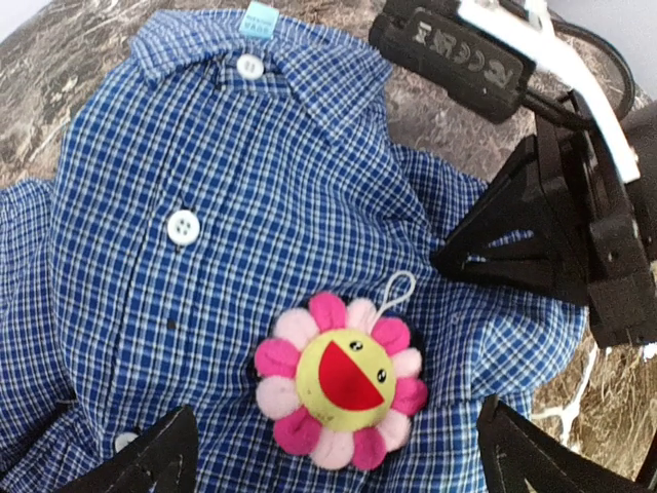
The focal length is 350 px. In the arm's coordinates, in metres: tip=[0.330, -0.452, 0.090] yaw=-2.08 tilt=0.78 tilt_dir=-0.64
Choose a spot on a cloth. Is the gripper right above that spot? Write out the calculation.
Cloth: pixel (126, 326)
Going straight down, the gripper lands at: (322, 419)
Offset right in the image ≈ -0.075 m
Offset up in the image ≈ 0.032 m
Image right, in the arm's axes = (cos(yaw), sin(yaw)) = (cos(-2.08), sin(-2.08)) = (-0.487, -0.873)
Image up, in the arm's axes = (-sin(yaw), cos(yaw)) = (0.873, -0.487)
Move = offset right · image right + offset up · image up = -0.075 · (-0.487, -0.873) + 0.032 · (0.873, -0.487) = (0.064, 0.050) m
Goal = tip + move = (0.330, -0.452) + (0.064, 0.050) = (0.394, -0.402) m
Length of the move = √(0.064² + 0.050²) = 0.081 m
Lined up (within 0.02 m)? 0.081 ≥ 0.02, so no
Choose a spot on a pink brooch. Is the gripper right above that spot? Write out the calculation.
Pink brooch: pixel (341, 389)
Going straight down, the gripper lands at: (322, 419)
Offset right in the image ≈ 0.006 m
Offset up in the image ≈ 0.011 m
Image right, in the arm's axes = (cos(yaw), sin(yaw)) = (cos(-2.08), sin(-2.08)) = (-0.487, -0.873)
Image up, in the arm's axes = (-sin(yaw), cos(yaw)) = (0.873, -0.487)
Move = offset right · image right + offset up · image up = 0.006 · (-0.487, -0.873) + 0.011 · (0.873, -0.487) = (0.007, -0.011) m
Goal = tip + move = (0.330, -0.452) + (0.007, -0.011) = (0.337, -0.463) m
Length of the move = √(0.007² + (-0.011)²) = 0.013 m
Lined up (within 0.02 m)? 0.013 < 0.02, so yes
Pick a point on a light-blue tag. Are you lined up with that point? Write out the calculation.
Light-blue tag: pixel (261, 17)
Going straight down, the gripper lands at: (322, 419)
Offset right in the image ≈ -0.031 m
Offset up in the image ≈ 0.181 m
Image right, in the arm's axes = (cos(yaw), sin(yaw)) = (cos(-2.08), sin(-2.08)) = (-0.487, -0.873)
Image up, in the arm's axes = (-sin(yaw), cos(yaw)) = (0.873, -0.487)
Move = offset right · image right + offset up · image up = -0.031 · (-0.487, -0.873) + 0.181 · (0.873, -0.487) = (0.173, -0.061) m
Goal = tip + move = (0.330, -0.452) + (0.173, -0.061) = (0.503, -0.513) m
Length of the move = √(0.173² + (-0.061)²) = 0.183 m
Lined up (within 0.02 m)? 0.183 ≥ 0.02, so no
